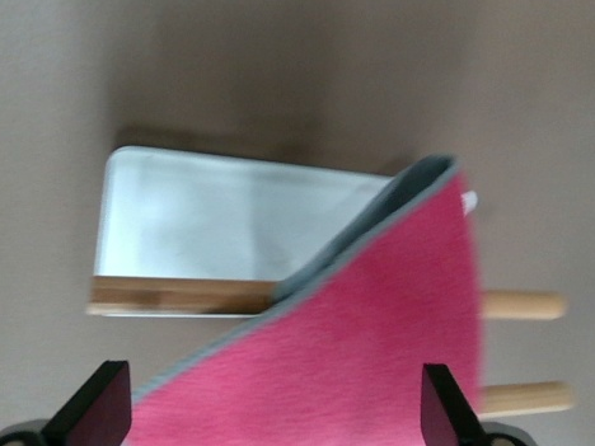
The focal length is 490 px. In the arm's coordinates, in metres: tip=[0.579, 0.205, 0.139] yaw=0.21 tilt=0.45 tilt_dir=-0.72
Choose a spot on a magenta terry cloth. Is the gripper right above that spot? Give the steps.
Magenta terry cloth: pixel (343, 372)
Where the gripper would land: (264, 329)
Gap right in the image ≈ 0.029 m
Gap up in the image ≈ -0.024 m
Image right, in the arm's axes = (cos(yaw), sin(yaw)) = (cos(0.21), sin(0.21)) = (0.978, 0.208)
Image up, in the arm's axes = (-sin(yaw), cos(yaw)) = (-0.208, 0.978)
Move = gap right × image right + gap up × image up = 0.029 × (0.978, 0.208) + (-0.024) × (-0.208, 0.978) = (0.033, -0.017) m
New position = tip + move = (0.579, 0.205) + (0.033, -0.017) = (0.612, 0.188) m
Length of the move = √(0.033² + (-0.017)²) = 0.037 m
Lined up (within 0.02 m)? 0.037 ≥ 0.02, so no
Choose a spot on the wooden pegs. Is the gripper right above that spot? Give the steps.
Wooden pegs: pixel (523, 305)
Where the gripper would land: (264, 329)
Gap right in the image ≈ 0.141 m
Gap up in the image ≈ -0.044 m (measured parallel to the ground, though from here the point appears above the landing spot)
Image right, in the arm's axes = (cos(yaw), sin(yaw)) = (cos(0.21), sin(0.21)) = (0.978, 0.208)
Image up, in the arm's axes = (-sin(yaw), cos(yaw)) = (-0.208, 0.978)
Move = gap right × image right + gap up × image up = 0.141 × (0.978, 0.208) + (-0.044) × (-0.208, 0.978) = (0.147, -0.014) m
New position = tip + move = (0.579, 0.205) + (0.147, -0.014) = (0.726, 0.191) m
Length of the move = √(0.147² + (-0.014)²) = 0.148 m
Lined up (within 0.02 m)? 0.148 ≥ 0.02, so no
